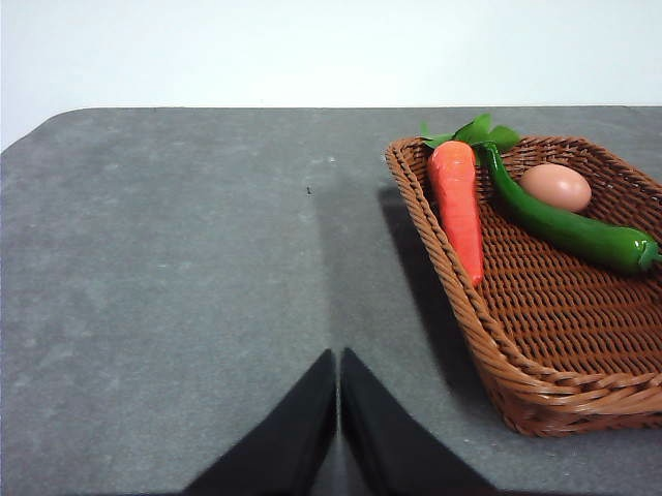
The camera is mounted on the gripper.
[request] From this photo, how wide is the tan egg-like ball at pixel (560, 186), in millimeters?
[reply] 56
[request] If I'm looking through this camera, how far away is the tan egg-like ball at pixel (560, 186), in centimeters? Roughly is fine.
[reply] 39
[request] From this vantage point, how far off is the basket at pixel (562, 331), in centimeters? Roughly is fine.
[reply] 29
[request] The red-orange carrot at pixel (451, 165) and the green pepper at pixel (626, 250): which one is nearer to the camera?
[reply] green pepper
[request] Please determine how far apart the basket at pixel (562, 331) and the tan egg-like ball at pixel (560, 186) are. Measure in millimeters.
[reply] 150
